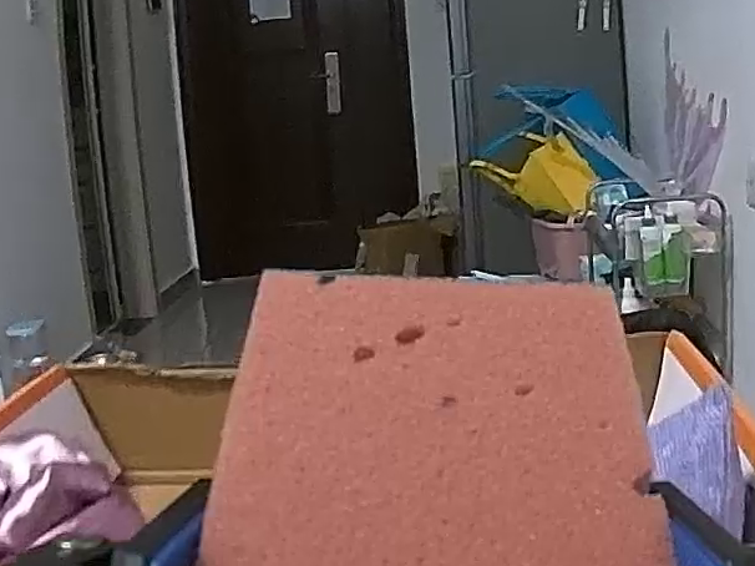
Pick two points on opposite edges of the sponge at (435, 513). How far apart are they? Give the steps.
Real size ≈ 6.2 cm
Opposite edges: (207, 513), (664, 513)
Apparent size = 664 − 207 = 457 px
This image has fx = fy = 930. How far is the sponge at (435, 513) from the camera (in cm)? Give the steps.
Distance = focal length × real size / apparent size = 930 × 6.2 / 457 = 12.6 cm
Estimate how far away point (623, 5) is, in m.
2.771
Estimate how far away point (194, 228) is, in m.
4.731
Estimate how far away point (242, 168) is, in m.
4.670
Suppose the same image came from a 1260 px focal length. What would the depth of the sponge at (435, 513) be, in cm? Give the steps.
Distance = focal length × real size / apparent size = 1260 × 6.2 / 457 = 17.1 cm
